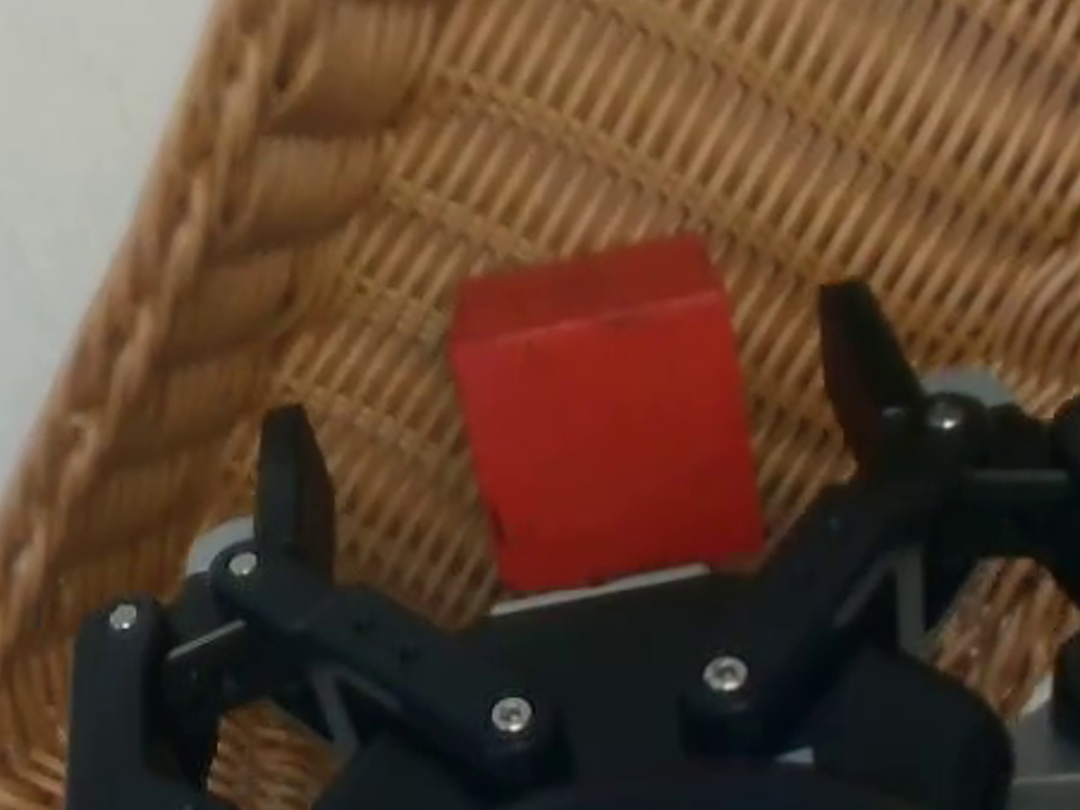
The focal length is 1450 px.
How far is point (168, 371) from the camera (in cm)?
28.1
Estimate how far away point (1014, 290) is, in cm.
29.3
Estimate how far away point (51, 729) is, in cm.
31.9
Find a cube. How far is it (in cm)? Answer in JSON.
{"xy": [605, 409], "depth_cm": 25.9}
